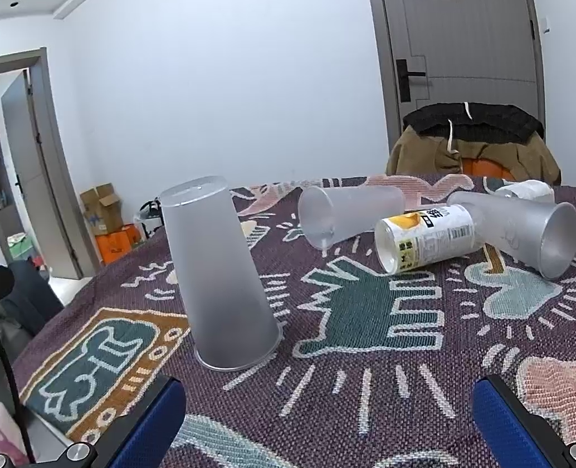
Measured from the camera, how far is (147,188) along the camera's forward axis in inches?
94.97

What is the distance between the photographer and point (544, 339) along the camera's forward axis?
21.6 centimetres

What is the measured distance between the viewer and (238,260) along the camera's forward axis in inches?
10.52

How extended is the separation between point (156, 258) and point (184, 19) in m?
1.964

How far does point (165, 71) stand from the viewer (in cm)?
199.7

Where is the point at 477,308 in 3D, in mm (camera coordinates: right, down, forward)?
(177, 67, 280)

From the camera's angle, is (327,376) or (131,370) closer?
(327,376)

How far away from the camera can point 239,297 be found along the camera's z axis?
0.268 meters

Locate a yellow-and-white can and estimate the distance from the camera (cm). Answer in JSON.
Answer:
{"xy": [425, 237], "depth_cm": 34.2}

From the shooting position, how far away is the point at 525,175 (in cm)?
89.7

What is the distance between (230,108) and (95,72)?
4.178 feet

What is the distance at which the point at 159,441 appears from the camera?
0.265ft

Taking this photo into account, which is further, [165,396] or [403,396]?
[403,396]

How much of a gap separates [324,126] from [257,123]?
404mm

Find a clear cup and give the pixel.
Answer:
(350, 218)

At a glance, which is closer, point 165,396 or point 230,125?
point 165,396

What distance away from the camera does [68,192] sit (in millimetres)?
2440

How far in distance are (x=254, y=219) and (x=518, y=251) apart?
0.462 metres

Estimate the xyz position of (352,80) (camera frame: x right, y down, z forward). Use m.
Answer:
(0.322, -0.837, 1.703)

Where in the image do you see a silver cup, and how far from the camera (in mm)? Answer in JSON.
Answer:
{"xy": [527, 232], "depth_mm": 291}
